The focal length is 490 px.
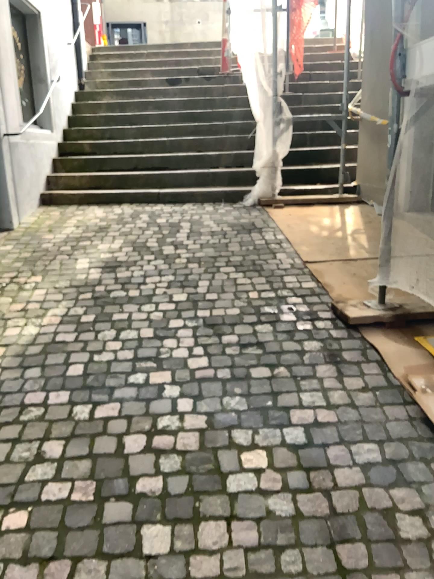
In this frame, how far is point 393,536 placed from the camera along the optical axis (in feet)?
4.70

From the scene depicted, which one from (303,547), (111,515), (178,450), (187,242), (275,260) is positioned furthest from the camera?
(187,242)

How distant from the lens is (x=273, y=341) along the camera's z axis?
245 cm

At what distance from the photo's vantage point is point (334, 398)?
79.4 inches

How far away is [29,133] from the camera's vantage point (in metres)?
4.64

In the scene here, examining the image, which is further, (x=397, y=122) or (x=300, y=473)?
(x=397, y=122)

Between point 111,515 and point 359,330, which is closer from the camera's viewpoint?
point 111,515

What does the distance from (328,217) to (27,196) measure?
277cm

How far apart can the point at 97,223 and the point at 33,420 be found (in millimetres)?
2656

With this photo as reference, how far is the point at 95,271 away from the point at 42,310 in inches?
22.8

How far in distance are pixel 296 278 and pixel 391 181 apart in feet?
3.22

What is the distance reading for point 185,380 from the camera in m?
2.17

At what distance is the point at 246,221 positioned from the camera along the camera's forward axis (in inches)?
168

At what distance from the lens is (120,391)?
211 cm

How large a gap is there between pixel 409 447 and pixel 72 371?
146 cm

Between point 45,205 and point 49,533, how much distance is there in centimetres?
402

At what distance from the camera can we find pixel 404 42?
2.24 meters

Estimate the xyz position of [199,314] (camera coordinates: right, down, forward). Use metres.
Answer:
(-0.10, 0.17, 2.73)

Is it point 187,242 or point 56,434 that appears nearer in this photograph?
point 56,434

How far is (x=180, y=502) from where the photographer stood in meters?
1.57

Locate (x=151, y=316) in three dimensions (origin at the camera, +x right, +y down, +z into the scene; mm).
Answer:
(-361, 187, 2725)

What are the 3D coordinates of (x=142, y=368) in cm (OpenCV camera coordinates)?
(-34, 40, 226)

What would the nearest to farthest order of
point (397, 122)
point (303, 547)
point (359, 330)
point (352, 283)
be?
1. point (303, 547)
2. point (397, 122)
3. point (359, 330)
4. point (352, 283)
